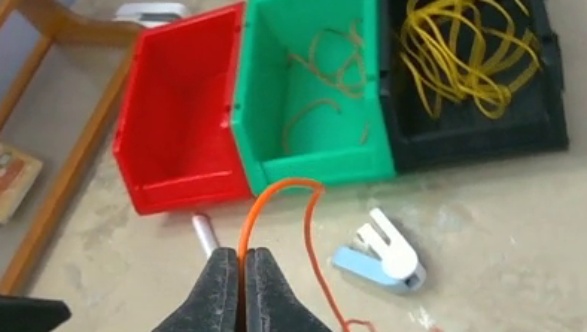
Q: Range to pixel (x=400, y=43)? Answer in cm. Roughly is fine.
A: approx. 52 cm
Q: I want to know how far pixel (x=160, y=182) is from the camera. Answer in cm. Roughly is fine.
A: approx. 61 cm
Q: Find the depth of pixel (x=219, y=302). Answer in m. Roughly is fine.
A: approx. 0.10 m
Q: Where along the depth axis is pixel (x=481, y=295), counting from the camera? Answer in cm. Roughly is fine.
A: approx. 46 cm
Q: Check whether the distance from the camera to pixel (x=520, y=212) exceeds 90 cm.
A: no
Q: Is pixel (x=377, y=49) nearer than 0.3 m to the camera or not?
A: no
